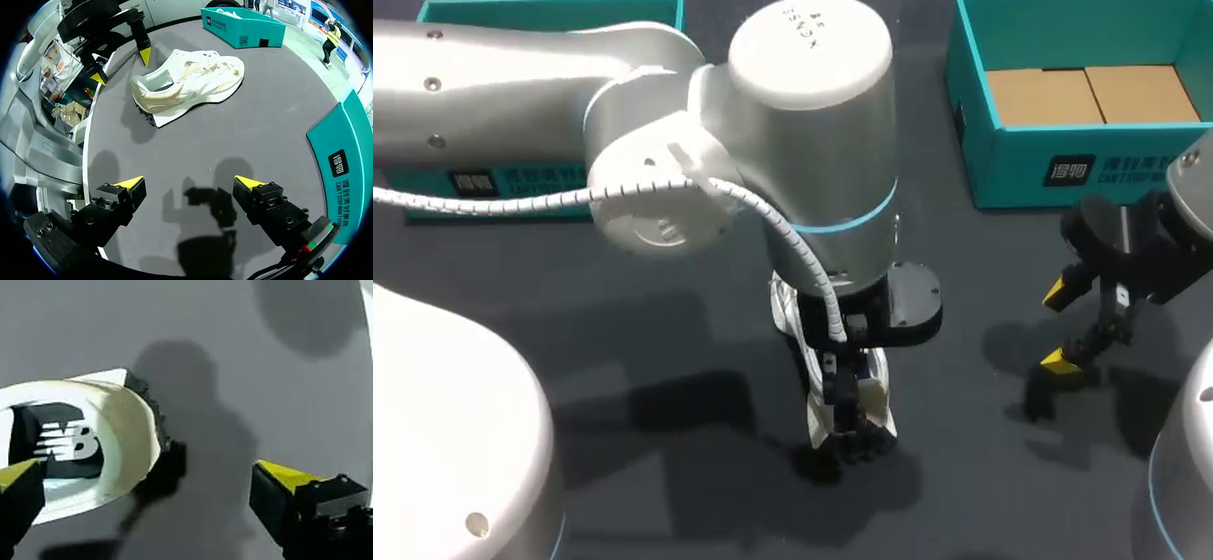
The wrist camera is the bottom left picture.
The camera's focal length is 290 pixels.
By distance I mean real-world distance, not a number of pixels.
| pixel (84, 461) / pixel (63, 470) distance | 1.8 centimetres |
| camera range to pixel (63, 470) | 20.1 centimetres |
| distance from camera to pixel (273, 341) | 25.8 centimetres |
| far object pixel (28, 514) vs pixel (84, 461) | Pixel (84, 461) |
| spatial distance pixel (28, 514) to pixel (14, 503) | 1.3 centimetres |
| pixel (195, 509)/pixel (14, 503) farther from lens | Pixel (195, 509) |
